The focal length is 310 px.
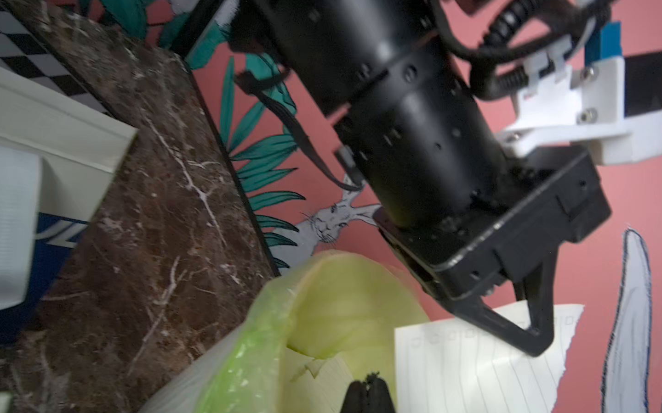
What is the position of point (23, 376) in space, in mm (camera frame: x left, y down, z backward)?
(298, 156, -330)

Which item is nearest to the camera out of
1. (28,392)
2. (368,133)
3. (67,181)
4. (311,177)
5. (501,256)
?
(501,256)

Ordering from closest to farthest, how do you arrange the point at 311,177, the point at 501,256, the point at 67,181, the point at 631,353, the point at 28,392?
the point at 501,256, the point at 67,181, the point at 28,392, the point at 631,353, the point at 311,177

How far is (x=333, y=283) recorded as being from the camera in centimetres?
33.1

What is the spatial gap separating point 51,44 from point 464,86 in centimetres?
67.3

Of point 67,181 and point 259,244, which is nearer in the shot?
point 67,181

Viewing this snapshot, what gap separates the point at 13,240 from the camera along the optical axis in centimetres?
21.1

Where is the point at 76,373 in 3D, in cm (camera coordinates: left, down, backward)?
(27.1, 16.9, -35.7)

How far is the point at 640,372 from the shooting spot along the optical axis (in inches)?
14.50

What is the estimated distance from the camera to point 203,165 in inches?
25.45

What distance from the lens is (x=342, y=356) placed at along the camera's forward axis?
1.341 ft

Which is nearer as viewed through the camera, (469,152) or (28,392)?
(469,152)

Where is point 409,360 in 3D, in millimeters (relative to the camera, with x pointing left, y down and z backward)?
(-40, 72, -150)

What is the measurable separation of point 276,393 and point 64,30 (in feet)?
2.238

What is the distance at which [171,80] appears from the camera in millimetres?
699

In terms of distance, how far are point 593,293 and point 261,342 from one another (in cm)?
46.2

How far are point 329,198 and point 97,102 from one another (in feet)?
1.277

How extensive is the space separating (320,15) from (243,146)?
64.9 centimetres

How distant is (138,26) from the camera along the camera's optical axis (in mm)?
722

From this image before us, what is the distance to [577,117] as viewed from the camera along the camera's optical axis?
139 millimetres

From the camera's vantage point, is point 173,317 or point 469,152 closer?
point 469,152

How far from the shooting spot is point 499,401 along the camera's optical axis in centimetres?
15.2

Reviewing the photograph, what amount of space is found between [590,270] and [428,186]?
1.464 feet
